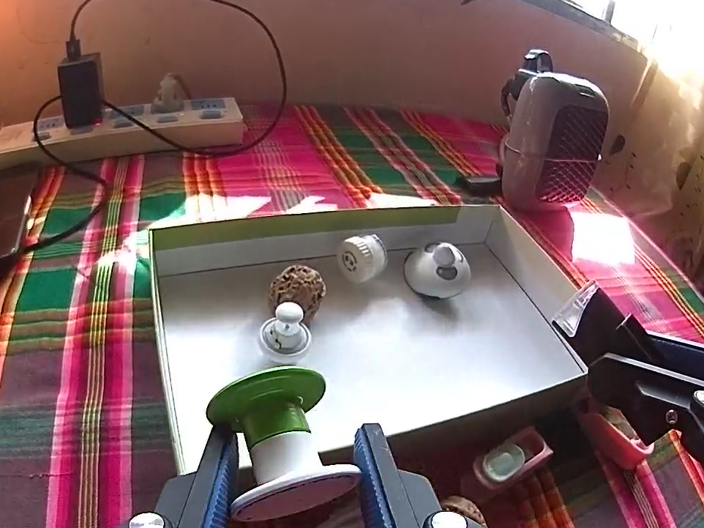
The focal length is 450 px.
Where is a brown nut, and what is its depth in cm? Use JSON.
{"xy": [298, 286], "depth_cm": 22.5}
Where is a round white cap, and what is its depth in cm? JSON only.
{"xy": [361, 258], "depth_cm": 25.5}
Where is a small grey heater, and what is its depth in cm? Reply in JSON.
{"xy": [554, 132], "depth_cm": 30.8}
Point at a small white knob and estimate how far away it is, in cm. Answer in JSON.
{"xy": [285, 329], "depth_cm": 21.4}
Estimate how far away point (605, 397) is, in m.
0.14
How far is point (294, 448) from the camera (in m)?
0.10
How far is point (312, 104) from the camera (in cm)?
50.7
